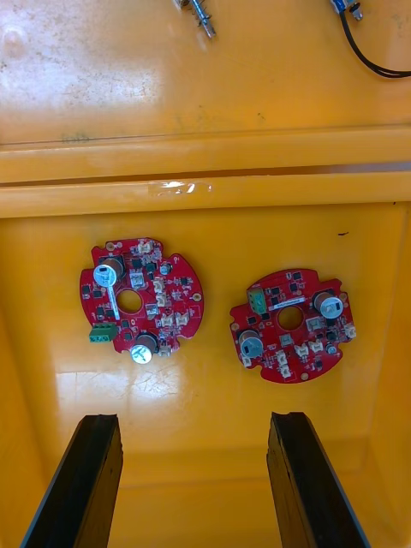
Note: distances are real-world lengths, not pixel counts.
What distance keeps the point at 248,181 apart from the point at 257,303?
0.10 meters

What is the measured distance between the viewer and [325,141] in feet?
0.53

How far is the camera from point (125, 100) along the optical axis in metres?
0.21

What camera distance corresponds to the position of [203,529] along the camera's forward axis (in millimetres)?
289

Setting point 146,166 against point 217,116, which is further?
point 217,116

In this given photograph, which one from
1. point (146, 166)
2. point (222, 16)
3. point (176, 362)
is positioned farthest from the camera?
point (176, 362)

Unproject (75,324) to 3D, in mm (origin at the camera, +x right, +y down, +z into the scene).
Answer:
(-95, 46, 261)

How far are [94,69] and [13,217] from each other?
10.6 centimetres

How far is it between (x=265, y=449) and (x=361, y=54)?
0.32 metres

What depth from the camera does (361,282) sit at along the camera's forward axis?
25.8 cm

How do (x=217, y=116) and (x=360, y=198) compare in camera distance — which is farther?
(x=217, y=116)

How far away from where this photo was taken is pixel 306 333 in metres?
0.26

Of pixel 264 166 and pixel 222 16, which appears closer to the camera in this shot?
pixel 264 166

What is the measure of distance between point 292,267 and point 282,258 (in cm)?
1.1

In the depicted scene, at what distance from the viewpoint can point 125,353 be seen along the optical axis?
271 millimetres

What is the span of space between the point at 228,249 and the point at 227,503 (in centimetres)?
23.8

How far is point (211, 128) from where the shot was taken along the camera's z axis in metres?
0.22

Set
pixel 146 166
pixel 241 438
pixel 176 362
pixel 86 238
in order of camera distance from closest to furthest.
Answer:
pixel 146 166 → pixel 86 238 → pixel 176 362 → pixel 241 438

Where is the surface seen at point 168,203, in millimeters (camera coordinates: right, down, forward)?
(-14, -31, 167)

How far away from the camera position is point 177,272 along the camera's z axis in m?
0.23

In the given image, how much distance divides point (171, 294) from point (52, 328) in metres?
0.10

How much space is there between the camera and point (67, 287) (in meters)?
0.25

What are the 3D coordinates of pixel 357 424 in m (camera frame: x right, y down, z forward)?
(0.147, 0.146, 0.306)
